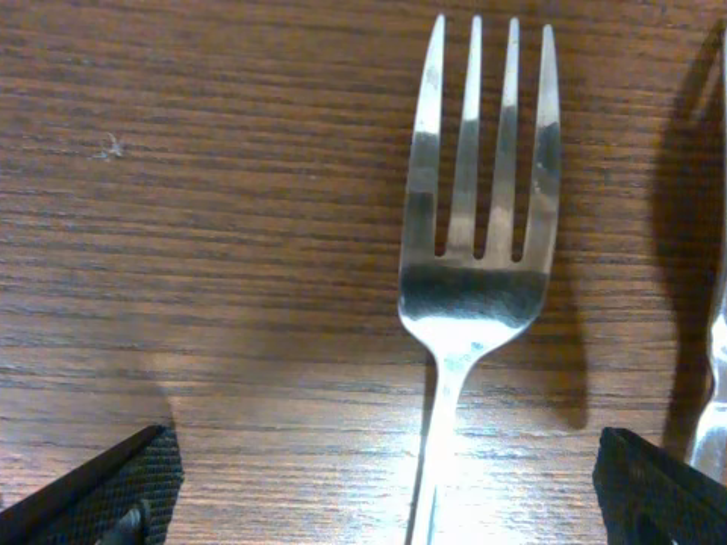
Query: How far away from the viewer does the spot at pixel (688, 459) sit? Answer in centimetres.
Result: 9.9 centimetres.
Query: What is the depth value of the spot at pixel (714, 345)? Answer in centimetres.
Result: 8.4 centimetres.
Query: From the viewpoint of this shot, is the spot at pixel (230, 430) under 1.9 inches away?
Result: No.
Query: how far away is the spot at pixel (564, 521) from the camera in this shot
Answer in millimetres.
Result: 107 millimetres.
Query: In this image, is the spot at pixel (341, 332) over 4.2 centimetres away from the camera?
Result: Yes.
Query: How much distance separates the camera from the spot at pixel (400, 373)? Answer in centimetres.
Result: 9.8 centimetres.
